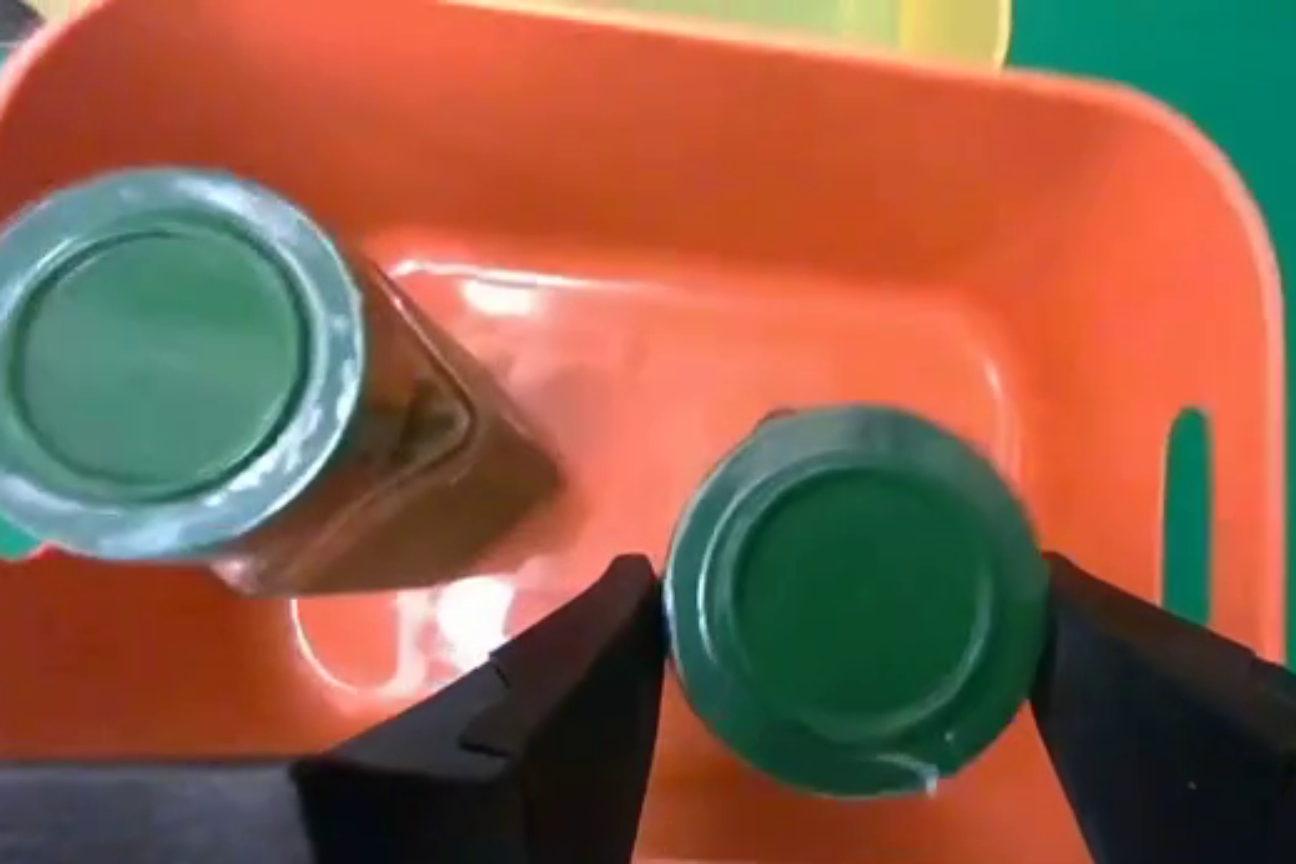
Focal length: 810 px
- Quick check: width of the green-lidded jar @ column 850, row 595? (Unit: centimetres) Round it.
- About 4 centimetres.
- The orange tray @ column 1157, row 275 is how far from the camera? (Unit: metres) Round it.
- About 0.16 metres.
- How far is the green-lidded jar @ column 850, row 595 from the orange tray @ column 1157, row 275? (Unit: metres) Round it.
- About 0.11 metres.
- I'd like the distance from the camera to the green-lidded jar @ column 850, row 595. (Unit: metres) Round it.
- About 0.09 metres.
